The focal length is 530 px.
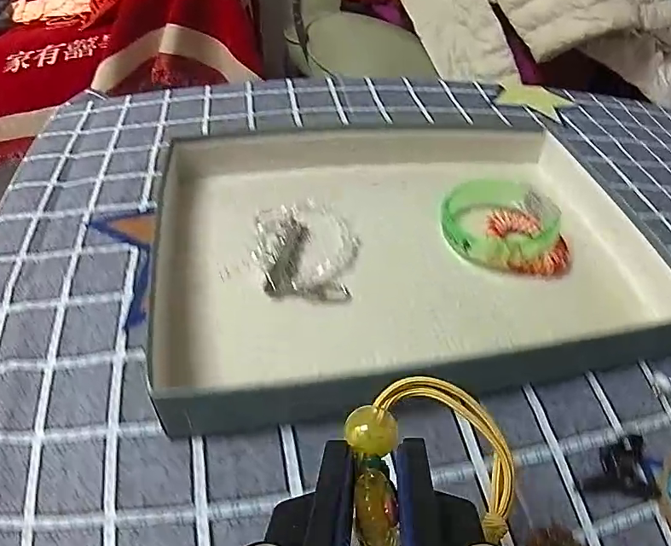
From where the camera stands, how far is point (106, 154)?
1.286ft

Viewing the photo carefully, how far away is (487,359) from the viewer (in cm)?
21.4

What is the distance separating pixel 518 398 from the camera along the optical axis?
23.8cm

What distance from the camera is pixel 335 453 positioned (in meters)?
0.111

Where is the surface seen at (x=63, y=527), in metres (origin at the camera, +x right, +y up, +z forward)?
(-0.115, -0.101, 0.178)

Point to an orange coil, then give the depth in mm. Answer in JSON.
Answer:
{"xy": [547, 263], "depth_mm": 298}

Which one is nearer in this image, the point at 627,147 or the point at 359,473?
the point at 359,473

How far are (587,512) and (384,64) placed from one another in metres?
0.694

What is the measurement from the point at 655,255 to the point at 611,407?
11.4 centimetres

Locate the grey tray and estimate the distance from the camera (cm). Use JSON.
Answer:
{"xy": [400, 305], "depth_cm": 27.7}

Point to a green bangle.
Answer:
[491, 223]

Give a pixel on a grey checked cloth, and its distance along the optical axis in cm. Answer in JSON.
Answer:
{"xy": [73, 420], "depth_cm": 21.7}

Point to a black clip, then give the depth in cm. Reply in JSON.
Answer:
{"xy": [623, 462], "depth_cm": 20.4}

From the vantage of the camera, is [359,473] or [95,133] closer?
[359,473]

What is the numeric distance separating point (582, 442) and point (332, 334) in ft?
0.437

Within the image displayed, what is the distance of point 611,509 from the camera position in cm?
19.3

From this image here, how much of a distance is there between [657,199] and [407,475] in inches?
16.32

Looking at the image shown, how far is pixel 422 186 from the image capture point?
36.6 cm

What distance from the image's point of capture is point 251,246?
1.007 feet

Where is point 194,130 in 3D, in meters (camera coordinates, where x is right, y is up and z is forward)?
(-0.120, 0.121, 0.425)

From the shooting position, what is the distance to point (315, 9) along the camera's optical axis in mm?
1018

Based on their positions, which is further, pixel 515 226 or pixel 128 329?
pixel 515 226

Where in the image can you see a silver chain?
(303,258)
